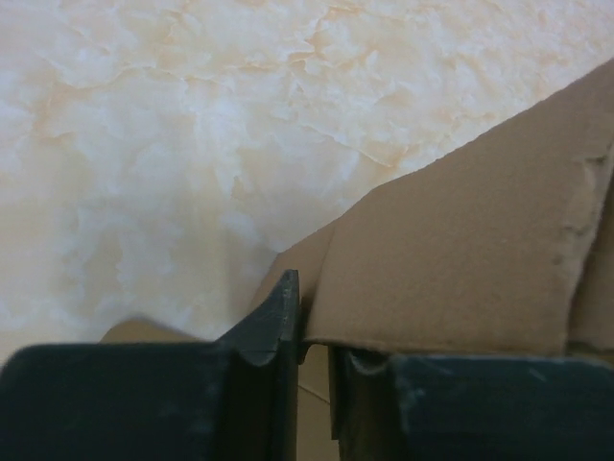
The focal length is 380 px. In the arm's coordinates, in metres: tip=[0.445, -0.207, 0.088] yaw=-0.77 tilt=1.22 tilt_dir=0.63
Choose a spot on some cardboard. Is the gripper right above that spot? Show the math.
Cardboard: at (461, 256)
Spot straight below the gripper: (314, 279)
Gap right in the image ~ -0.005 m (measured parallel to the ground, though from here the point appears right of the landing spot)
Gap up in the image ~ -0.011 m (measured parallel to the ground, though from here the point appears above the landing spot)
Image right, in the arm's axes = (cos(yaw), sin(yaw)) = (cos(-0.77), sin(-0.77)) = (0.718, -0.696)
Image up, in the arm's axes = (-sin(yaw), cos(yaw)) = (0.696, 0.718)
Move = gap right * image right + gap up * image up = -0.005 * (0.718, -0.696) + (-0.011) * (0.696, 0.718) = (-0.011, -0.004) m
Goal = tip + move = (0.445, -0.207) + (-0.011, -0.004) = (0.434, -0.211) m
Length of the move = sqrt((-0.011)**2 + (-0.004)**2) = 0.012 m
Lined up (within 0.02 m)? 0.012 < 0.02, so yes
